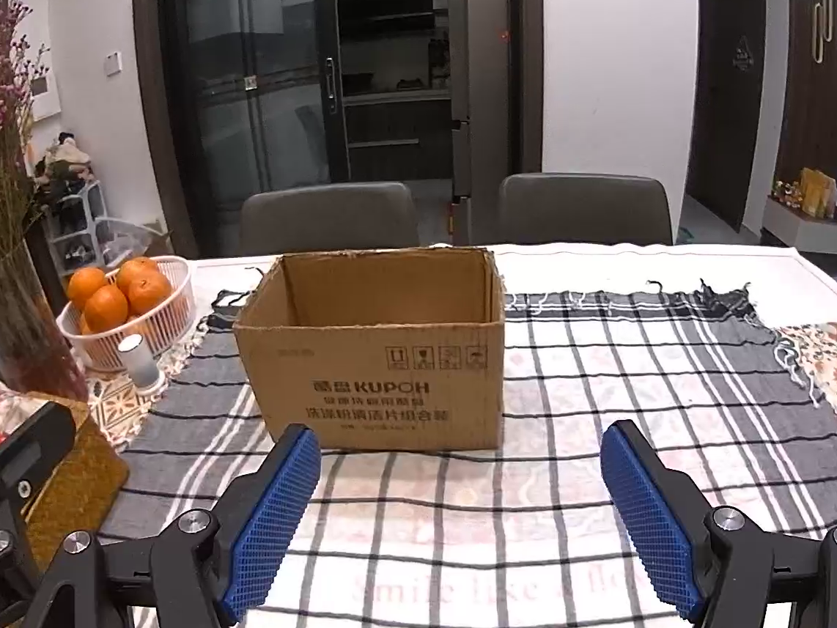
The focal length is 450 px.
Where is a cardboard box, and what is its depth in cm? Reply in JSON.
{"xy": [380, 351], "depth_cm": 35.8}
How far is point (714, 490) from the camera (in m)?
0.36
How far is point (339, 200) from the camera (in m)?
0.84
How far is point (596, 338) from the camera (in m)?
0.58
